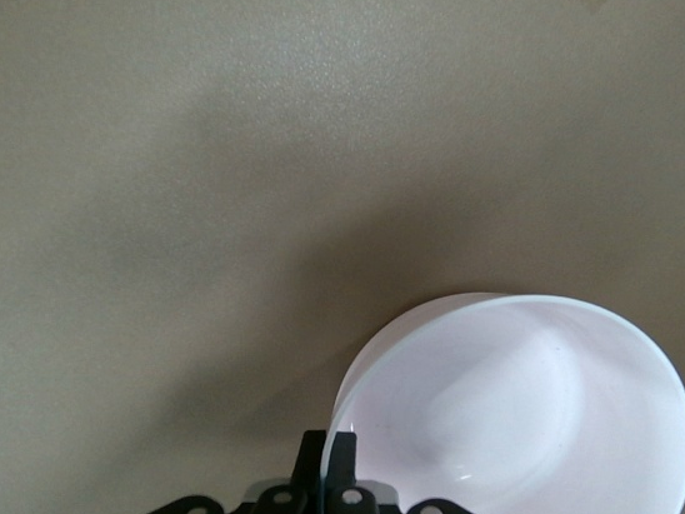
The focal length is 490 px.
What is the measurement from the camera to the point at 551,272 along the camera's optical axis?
0.169 meters

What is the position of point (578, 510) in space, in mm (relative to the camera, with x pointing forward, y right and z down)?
(168, 85, 92)

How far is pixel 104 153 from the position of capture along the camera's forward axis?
0.150 metres

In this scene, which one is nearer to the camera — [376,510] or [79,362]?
[376,510]

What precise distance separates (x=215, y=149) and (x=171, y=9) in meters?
0.040

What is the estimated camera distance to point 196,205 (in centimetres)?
15.6

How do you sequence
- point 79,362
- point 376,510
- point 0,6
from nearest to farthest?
point 376,510 < point 0,6 < point 79,362

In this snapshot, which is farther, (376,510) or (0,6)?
(0,6)

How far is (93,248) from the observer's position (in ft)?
0.513

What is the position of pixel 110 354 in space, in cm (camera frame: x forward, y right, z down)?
(16.5, -7.8, 3.3)

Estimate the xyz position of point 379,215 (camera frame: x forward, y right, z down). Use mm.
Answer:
(160, 12, -14)

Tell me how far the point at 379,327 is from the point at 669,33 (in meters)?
0.134

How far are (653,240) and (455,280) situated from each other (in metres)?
0.073

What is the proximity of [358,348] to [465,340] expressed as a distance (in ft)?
0.129

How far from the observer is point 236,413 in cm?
17.3

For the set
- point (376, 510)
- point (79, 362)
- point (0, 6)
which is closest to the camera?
point (376, 510)

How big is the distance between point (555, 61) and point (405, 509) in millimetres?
170

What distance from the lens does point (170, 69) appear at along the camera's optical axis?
14.7 cm

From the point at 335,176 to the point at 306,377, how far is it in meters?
0.071

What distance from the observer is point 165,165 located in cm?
15.2

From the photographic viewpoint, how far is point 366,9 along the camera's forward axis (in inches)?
5.76

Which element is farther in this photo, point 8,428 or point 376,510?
point 8,428

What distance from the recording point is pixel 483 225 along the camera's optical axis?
16.3 cm
